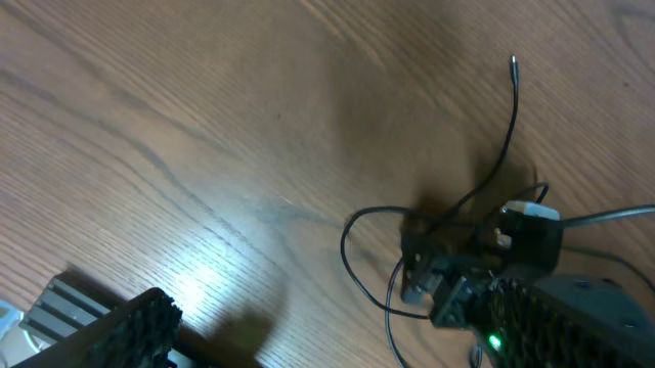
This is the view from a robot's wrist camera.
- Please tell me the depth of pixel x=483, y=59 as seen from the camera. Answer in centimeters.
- about 40.4 cm
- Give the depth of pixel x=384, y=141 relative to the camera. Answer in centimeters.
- about 39.1 cm
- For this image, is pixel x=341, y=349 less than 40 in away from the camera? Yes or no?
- yes
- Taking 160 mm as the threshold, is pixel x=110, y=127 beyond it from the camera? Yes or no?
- yes
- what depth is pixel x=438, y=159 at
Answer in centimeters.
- about 39.8 cm
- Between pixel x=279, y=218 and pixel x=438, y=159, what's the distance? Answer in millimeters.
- about 200 mm
